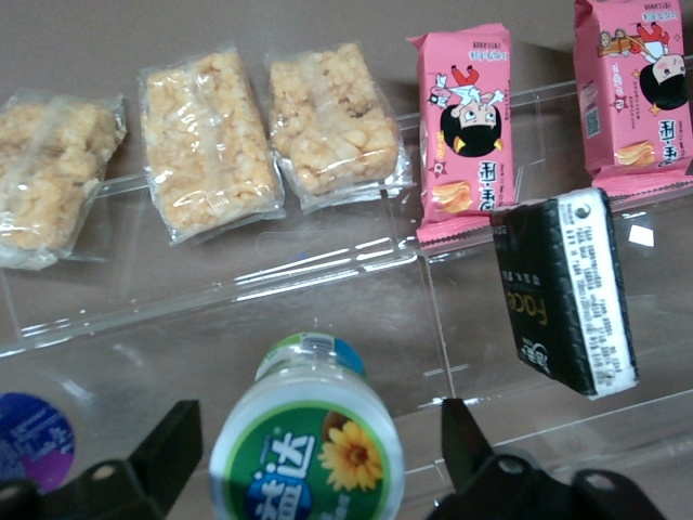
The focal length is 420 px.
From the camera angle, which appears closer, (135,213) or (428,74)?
(428,74)

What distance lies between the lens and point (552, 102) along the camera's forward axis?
293mm

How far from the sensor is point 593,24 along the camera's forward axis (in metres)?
0.233

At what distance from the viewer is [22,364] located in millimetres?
267

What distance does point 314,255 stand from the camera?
0.279 meters

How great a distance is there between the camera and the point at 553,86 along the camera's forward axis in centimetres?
26.7

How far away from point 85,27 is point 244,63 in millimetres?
104

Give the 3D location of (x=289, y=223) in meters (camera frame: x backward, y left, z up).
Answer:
(-0.277, 0.041, 0.025)

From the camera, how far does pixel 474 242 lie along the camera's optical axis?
236 mm

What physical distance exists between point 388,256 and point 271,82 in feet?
0.433

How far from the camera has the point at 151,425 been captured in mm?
273

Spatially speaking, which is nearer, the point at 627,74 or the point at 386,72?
the point at 627,74

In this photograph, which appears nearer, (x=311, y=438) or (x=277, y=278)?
(x=311, y=438)

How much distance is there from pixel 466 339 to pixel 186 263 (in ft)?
0.636

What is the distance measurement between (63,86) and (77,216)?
0.103 meters

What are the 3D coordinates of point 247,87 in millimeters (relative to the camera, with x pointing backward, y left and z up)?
(-252, 63, 105)

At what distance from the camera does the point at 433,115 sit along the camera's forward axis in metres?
0.222
